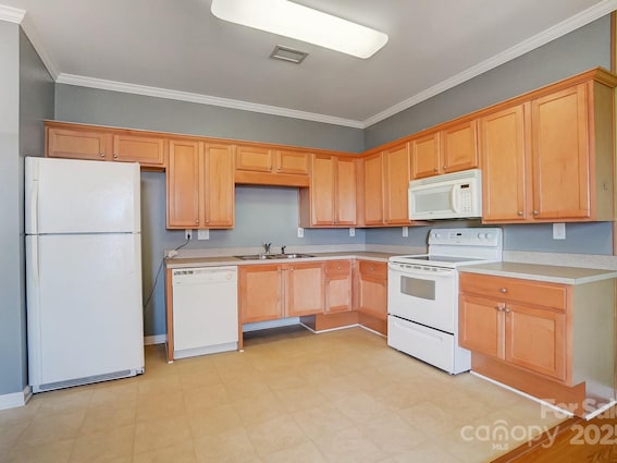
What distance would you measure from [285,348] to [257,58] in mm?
2797

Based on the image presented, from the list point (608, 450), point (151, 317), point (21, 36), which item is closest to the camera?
point (608, 450)

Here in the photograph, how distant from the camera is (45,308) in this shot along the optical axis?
2.32m

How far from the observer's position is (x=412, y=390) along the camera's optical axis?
93.2 inches

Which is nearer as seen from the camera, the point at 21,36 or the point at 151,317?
the point at 21,36

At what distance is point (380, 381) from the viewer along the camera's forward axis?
2.51m

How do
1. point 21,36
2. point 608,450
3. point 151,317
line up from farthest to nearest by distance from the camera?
point 151,317 > point 21,36 > point 608,450

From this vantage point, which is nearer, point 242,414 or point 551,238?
point 242,414

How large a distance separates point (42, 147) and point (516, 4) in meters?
3.84

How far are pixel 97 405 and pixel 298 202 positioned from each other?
287cm

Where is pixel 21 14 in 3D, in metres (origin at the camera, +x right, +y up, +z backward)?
(-2.03, 1.53, -2.21)

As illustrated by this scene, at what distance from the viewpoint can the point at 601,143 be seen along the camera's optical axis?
6.93 ft

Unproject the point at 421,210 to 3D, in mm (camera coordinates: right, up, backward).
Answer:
(1153, 211, -3253)

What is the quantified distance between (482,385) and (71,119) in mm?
4377

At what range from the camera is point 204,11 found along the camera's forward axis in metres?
2.23

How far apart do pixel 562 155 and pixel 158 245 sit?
364cm

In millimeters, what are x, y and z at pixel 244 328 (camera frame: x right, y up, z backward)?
(-775, -1164, -3803)

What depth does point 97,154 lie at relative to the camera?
115 inches

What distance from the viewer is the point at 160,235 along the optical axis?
3.41 metres

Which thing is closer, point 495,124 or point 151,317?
point 495,124

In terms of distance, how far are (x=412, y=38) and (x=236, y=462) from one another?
3.16 metres

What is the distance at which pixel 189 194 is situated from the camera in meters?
3.25

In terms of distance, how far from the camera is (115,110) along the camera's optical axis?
3275 millimetres
